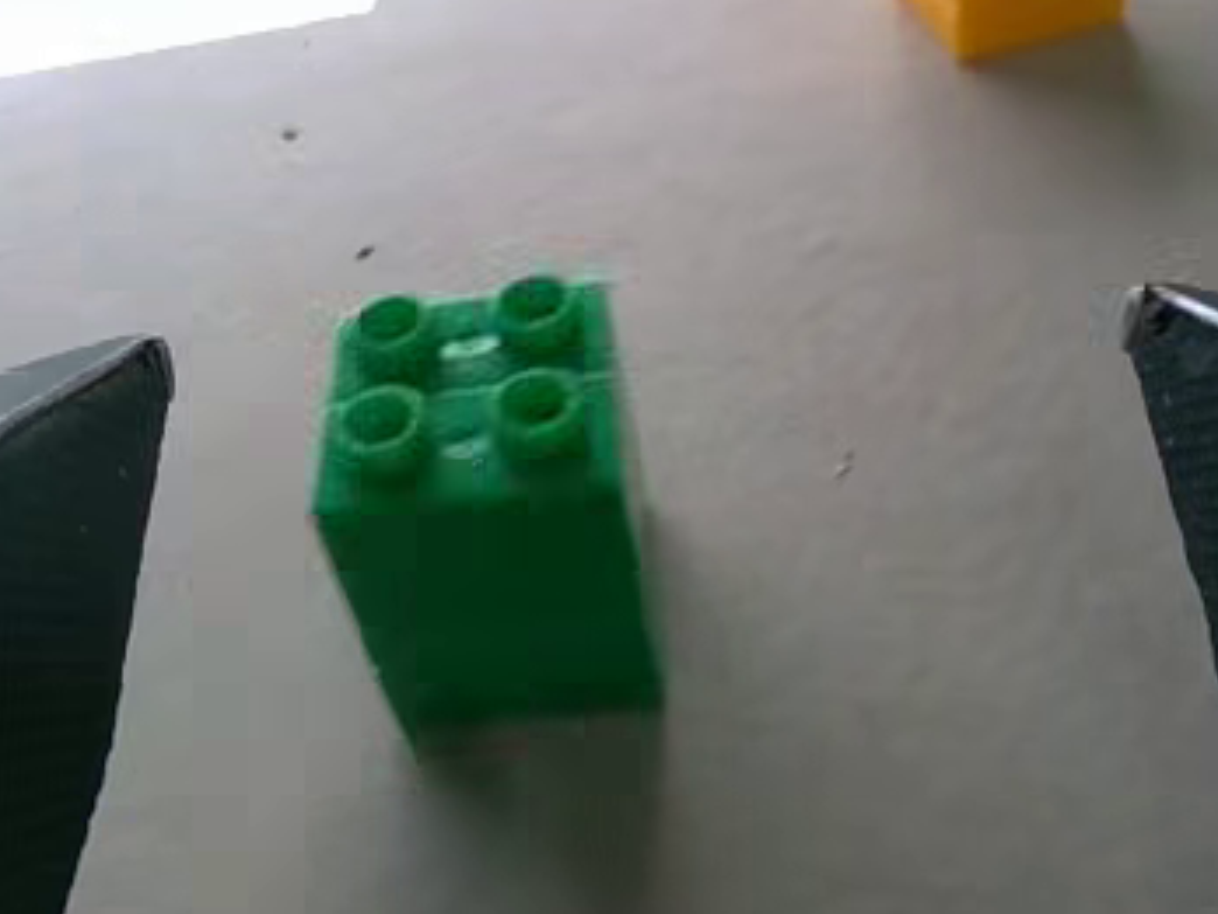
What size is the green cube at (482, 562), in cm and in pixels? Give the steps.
Actual size ≈ 4.6 cm
Endpoints: (446, 297), (504, 724)
Size in pixels = sqrt((504 - 446)^2 + (724 - 297)^2) = 431 px
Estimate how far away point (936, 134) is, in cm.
21.9
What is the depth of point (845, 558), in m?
0.156
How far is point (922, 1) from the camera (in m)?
0.245
